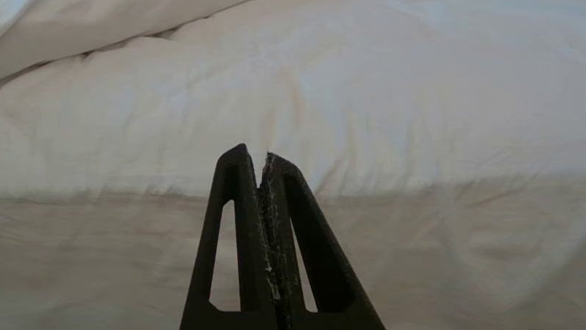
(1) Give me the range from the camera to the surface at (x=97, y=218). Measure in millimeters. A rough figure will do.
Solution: 357
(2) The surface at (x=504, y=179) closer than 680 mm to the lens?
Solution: Yep
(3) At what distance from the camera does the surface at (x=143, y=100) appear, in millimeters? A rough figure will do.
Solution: 384
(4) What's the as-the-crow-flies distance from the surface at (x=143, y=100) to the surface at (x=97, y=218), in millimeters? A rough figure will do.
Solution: 105
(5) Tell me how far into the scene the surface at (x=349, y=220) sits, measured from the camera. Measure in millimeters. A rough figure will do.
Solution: 382
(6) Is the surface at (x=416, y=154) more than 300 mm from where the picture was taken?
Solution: Yep
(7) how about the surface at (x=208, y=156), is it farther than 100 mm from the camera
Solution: Yep
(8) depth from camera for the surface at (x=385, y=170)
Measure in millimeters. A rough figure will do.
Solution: 380
